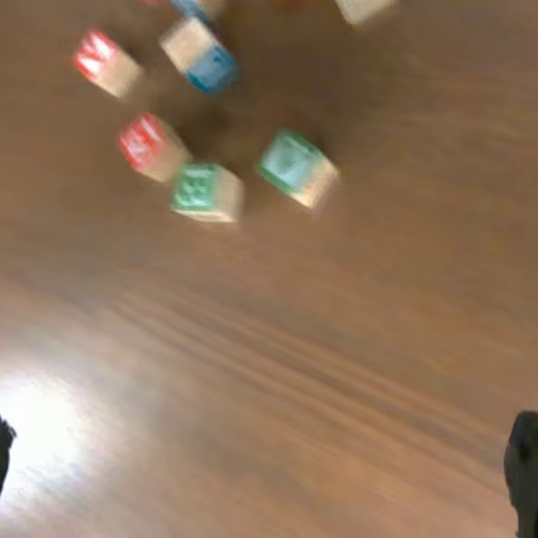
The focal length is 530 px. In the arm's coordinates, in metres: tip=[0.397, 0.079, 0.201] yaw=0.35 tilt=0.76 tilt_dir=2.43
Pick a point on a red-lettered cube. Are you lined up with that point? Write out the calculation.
Red-lettered cube: at (156, 154)
Spot straight below the gripper: (422, 386)
Offset right in the picture ≈ -0.158 m
Offset up in the picture ≈ 0.147 m
Picture right, in the arm's axes = (cos(yaw), sin(yaw)) = (cos(0.35), sin(0.35)) = (0.939, 0.343)
Picture up, in the arm's axes = (-sin(yaw), cos(yaw)) = (-0.343, 0.939)
Move = offset right · picture right + offset up · picture up = -0.158 · (0.939, 0.343) + 0.147 · (-0.343, 0.939) = (-0.199, 0.084) m
Target = tip + move = (0.397, 0.079) + (-0.199, 0.084) = (0.198, 0.163) m
Distance to move = √((-0.199)² + 0.084²) = 0.216 m
Lined up (within 0.02 m)? 0.216 ≥ 0.02, so no
